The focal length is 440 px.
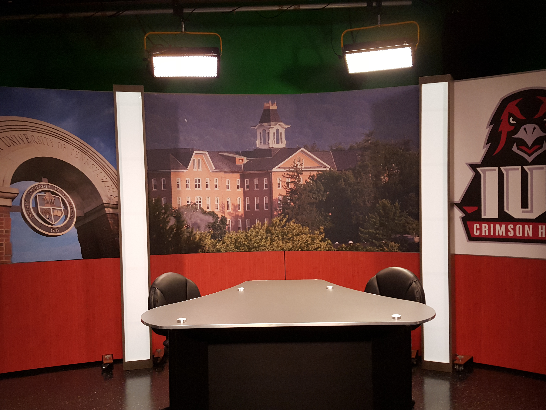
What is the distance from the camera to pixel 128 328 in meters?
4.36

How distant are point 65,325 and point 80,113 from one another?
216cm

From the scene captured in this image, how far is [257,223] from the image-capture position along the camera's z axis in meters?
5.18

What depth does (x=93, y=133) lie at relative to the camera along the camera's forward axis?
4503 mm

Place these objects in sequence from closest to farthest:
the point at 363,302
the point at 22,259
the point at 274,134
the point at 363,302 → the point at 22,259 → the point at 274,134

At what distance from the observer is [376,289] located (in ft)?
11.7

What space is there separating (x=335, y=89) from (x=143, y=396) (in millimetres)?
4066

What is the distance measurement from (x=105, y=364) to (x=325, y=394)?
8.47 ft

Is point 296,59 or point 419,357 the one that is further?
point 296,59

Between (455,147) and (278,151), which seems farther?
(278,151)

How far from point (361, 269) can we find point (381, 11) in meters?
2.78

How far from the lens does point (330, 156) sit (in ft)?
16.5

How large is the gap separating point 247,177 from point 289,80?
4.72 ft

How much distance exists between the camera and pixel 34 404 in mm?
3647

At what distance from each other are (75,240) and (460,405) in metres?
3.87

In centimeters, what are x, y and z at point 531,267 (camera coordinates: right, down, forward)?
(240, 58, 402)

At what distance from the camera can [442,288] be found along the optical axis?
424 cm

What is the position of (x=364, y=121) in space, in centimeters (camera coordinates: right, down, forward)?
(103, -94, 488)

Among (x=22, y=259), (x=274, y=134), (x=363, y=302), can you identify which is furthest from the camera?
(x=274, y=134)

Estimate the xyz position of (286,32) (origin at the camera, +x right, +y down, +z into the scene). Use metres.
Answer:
(0.18, -2.23, 5.61)

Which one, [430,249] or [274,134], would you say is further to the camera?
[274,134]

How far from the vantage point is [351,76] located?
5518 mm

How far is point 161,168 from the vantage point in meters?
4.90
